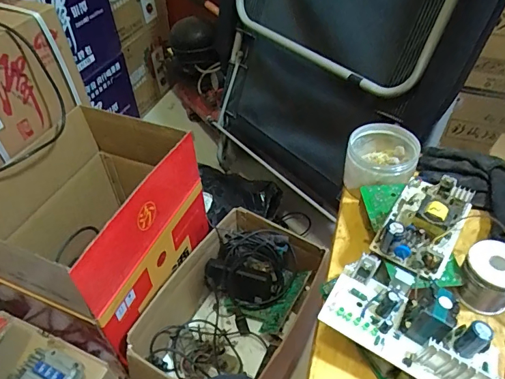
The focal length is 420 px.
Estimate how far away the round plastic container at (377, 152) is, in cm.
51.7
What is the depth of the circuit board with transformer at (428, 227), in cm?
43.0
